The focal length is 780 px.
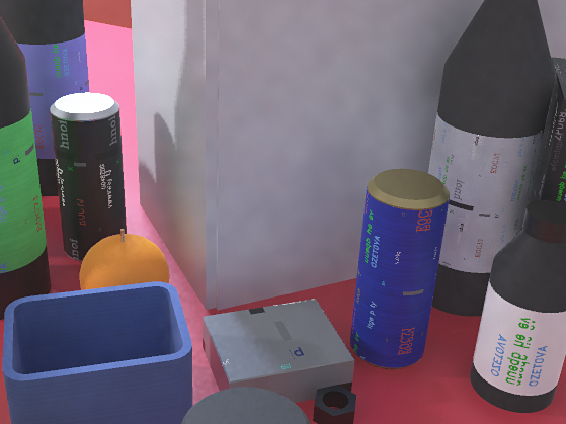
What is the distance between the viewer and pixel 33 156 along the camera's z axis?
0.553 m

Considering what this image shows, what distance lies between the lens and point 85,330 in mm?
506

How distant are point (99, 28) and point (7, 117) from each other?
78.6 centimetres

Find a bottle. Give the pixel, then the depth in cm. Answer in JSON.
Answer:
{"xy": [530, 312], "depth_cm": 48.0}

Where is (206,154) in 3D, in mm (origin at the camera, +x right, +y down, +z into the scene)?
(-53, -40, 537)

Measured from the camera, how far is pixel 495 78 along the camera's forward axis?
52.0cm

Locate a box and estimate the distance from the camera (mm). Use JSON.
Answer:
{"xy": [277, 350], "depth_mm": 516}

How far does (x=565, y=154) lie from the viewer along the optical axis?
1.713ft

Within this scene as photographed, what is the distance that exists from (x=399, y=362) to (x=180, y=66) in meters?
0.258

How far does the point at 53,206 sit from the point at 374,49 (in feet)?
1.149

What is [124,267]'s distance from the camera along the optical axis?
1.803 ft

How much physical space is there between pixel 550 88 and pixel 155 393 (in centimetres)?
32.9

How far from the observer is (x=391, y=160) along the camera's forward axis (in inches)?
23.86

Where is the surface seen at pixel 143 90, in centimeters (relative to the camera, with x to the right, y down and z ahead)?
(-11.9, -10.3, 66.0)

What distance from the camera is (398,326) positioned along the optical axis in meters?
0.525

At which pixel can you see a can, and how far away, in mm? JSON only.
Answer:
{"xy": [88, 170], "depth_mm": 603}

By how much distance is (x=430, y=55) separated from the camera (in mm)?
576

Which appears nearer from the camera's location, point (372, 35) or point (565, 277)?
point (565, 277)
